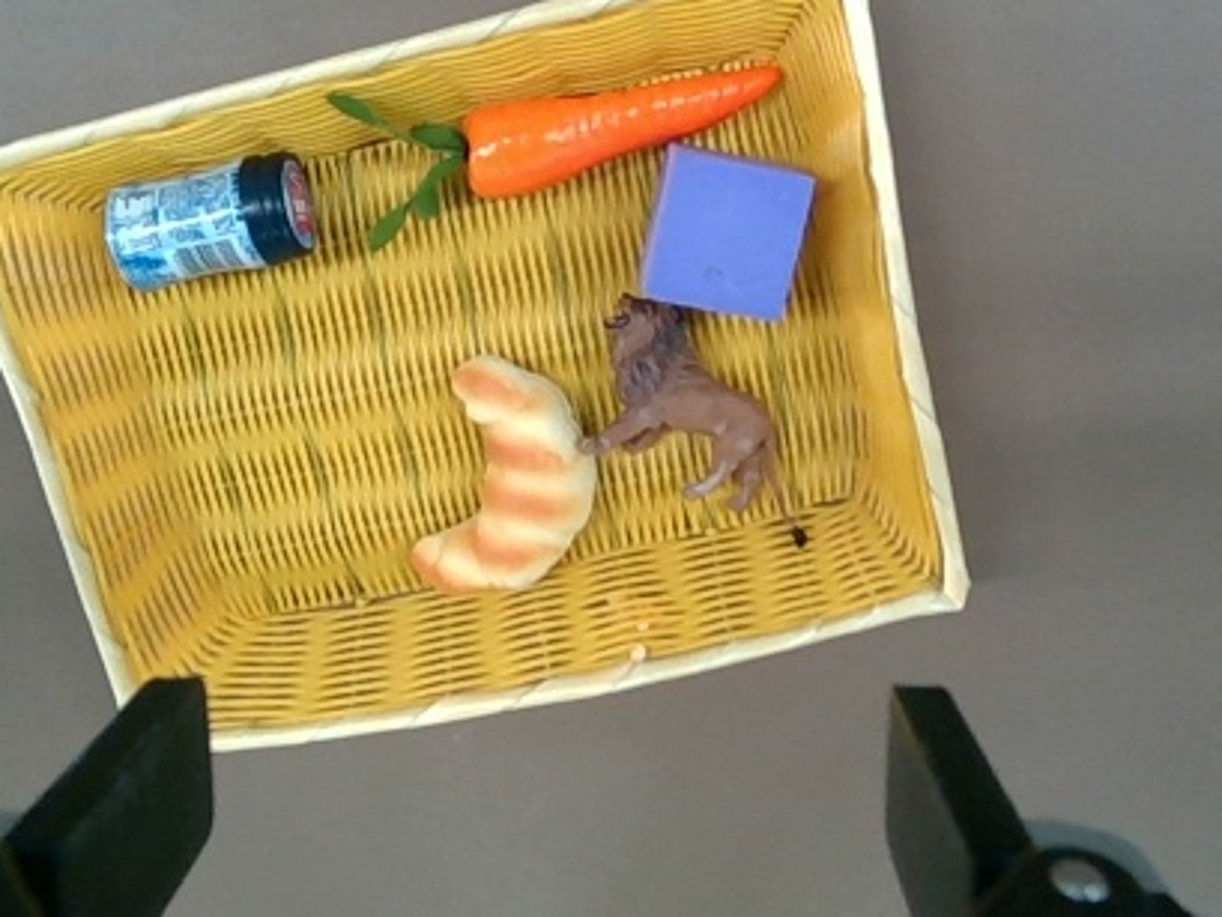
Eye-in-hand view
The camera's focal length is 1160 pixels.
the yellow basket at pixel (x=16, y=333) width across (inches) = 15.1
